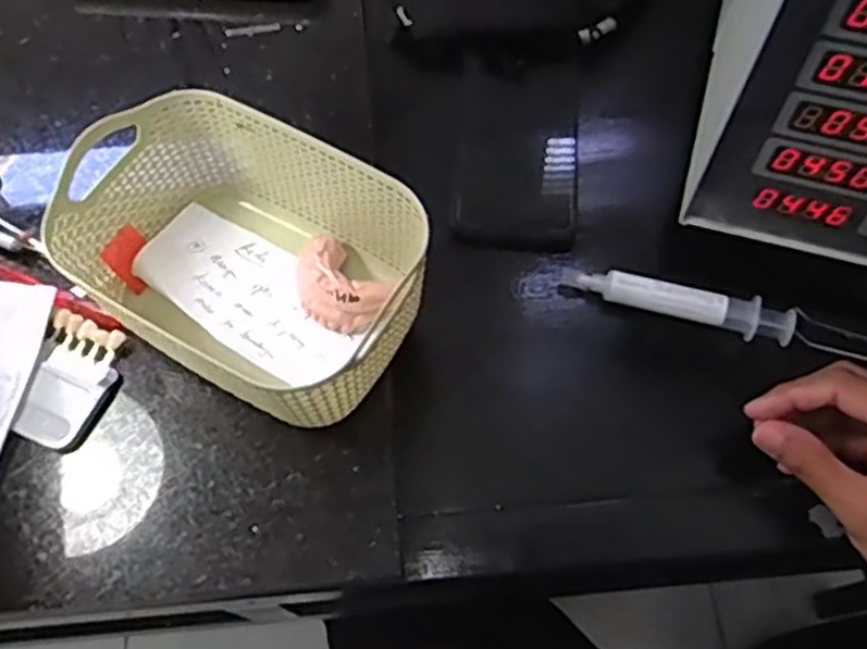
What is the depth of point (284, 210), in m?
0.356
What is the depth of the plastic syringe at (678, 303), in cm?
44.1
